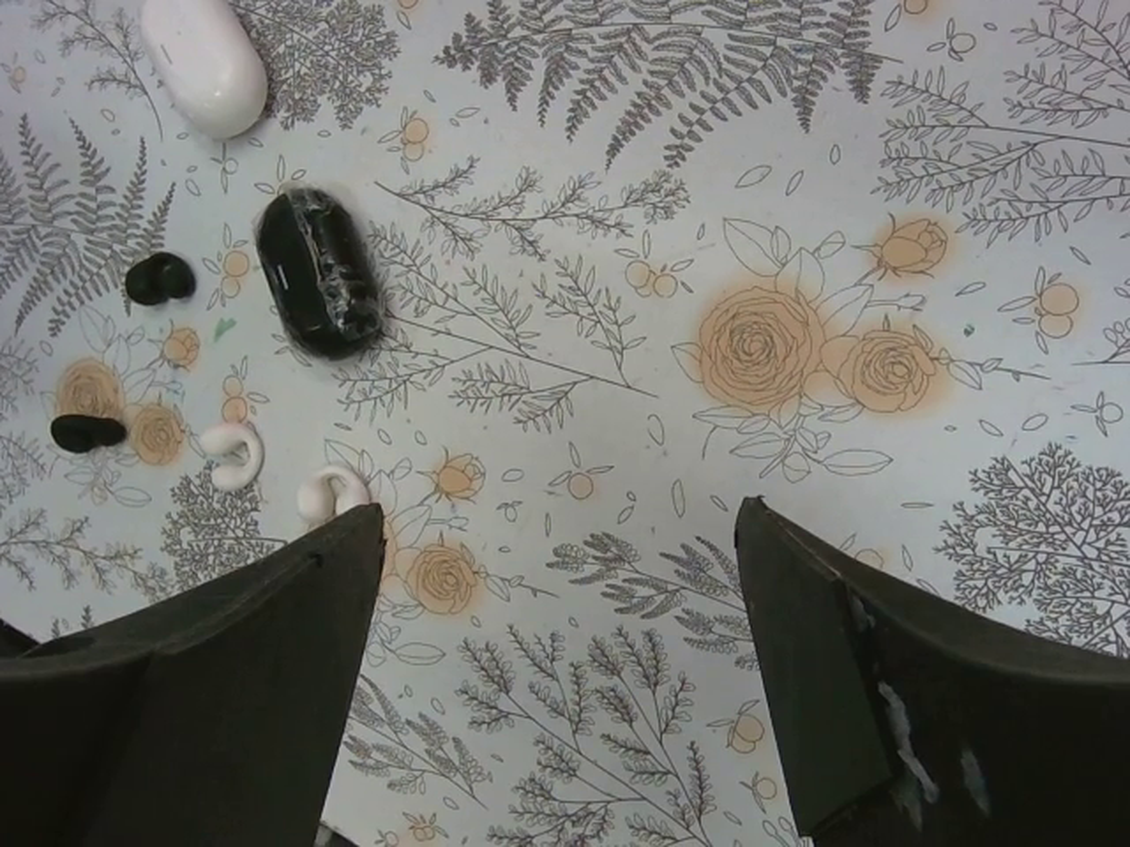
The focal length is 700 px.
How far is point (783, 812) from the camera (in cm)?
22.8
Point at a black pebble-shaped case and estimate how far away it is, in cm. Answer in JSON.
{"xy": [311, 254], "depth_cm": 24.9}
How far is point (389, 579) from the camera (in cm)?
26.8
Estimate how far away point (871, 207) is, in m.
0.222
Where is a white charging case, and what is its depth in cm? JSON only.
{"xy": [205, 60], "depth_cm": 26.3}
